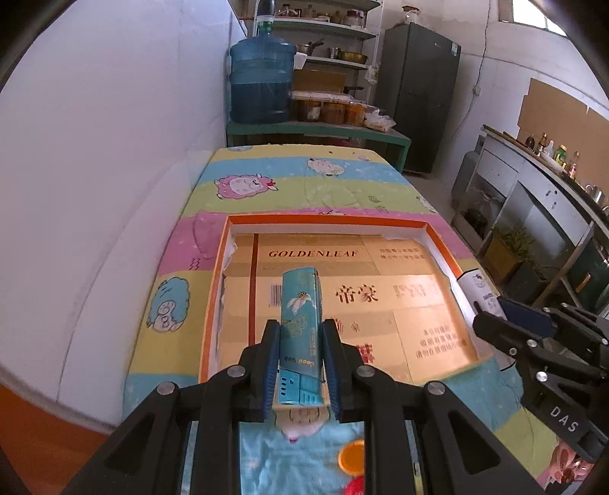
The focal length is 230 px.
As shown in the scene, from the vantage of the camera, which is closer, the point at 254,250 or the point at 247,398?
the point at 247,398

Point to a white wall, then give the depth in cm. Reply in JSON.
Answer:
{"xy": [113, 190], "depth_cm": 17.0}

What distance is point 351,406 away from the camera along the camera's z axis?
2.43 inches

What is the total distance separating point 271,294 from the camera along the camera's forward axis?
0.791 ft

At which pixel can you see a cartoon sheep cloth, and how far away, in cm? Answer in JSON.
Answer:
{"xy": [304, 178], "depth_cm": 46.0}

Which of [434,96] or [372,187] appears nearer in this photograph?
[372,187]

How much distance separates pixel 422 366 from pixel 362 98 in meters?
2.152

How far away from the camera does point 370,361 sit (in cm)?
20.2

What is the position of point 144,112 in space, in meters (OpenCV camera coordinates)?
(-0.201, -0.196, 0.199)

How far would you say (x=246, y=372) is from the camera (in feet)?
0.243

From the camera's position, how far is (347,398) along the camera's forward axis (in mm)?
65

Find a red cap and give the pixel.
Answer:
(356, 487)

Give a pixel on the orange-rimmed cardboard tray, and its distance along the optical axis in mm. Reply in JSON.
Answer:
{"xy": [327, 221], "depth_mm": 313}

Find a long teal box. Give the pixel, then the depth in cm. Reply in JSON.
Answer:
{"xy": [300, 327], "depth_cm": 11.6}

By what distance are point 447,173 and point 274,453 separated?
244.9 cm

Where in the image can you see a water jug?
(263, 79)

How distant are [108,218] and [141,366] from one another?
0.483 ft

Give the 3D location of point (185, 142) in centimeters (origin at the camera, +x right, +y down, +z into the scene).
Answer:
(-22.5, -23.9, 36.5)

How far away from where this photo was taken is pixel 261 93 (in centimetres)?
73.5

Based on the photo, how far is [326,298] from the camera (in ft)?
0.806

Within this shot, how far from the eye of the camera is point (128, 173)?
0.193 meters

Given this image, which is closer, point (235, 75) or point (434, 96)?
point (235, 75)

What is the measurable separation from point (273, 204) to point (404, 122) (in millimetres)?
1878
